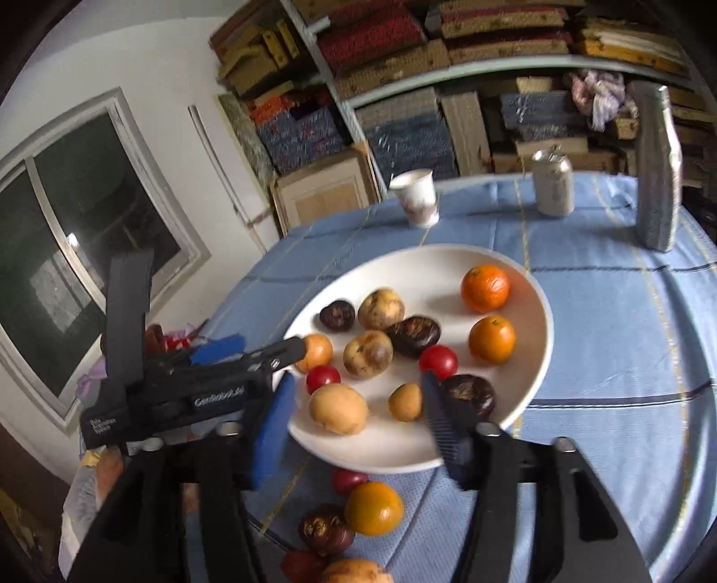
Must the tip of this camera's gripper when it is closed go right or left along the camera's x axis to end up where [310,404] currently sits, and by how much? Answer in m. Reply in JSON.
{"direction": "left", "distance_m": 0.038}

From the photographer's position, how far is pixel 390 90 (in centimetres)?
93.5

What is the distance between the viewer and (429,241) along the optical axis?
40.3 cm

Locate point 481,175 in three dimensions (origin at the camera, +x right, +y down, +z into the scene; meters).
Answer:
(0.563, -0.608, 1.093)

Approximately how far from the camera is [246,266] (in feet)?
4.745

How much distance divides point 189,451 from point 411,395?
0.152 meters

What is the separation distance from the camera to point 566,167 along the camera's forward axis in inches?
10.56

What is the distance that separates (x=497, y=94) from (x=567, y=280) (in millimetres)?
1160

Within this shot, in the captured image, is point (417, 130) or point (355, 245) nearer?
point (355, 245)

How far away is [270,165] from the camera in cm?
150.0

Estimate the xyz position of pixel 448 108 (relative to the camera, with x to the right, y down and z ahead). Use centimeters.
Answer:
(38.4, -86.3, 93.6)

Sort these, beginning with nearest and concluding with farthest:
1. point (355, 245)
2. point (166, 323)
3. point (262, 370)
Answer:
point (262, 370) < point (355, 245) < point (166, 323)

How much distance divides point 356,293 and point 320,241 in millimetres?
274

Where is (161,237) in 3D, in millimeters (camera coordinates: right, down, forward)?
(-1013, -352, 1112)

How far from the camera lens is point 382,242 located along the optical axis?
1.501 ft

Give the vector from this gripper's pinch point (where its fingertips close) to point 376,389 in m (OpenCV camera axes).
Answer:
(0.013, 0.035, 0.103)

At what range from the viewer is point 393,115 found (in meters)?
1.052

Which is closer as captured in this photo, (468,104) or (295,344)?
(295,344)

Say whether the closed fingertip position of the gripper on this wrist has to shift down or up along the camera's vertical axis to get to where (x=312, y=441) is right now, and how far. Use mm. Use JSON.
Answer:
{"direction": "down", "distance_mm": 62}

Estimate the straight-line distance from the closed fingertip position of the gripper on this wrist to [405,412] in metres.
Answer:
0.072

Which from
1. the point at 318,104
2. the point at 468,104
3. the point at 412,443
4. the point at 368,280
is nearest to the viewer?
the point at 412,443

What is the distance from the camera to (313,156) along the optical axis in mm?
1376

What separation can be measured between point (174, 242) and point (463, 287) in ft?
4.717

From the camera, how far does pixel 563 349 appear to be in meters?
0.186

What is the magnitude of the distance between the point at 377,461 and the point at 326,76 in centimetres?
144.0

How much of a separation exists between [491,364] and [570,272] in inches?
6.38
